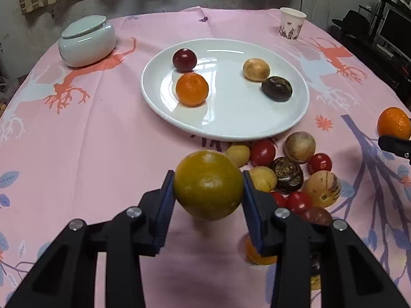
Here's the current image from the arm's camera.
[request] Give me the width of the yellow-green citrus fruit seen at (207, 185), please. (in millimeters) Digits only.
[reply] 37
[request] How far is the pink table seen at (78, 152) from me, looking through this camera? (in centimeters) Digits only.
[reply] 21.4
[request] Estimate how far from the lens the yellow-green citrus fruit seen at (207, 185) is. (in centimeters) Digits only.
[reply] 9.2
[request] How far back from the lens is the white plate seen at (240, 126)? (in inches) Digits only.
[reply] 10.0
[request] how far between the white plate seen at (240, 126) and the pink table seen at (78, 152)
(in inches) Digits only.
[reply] 8.4
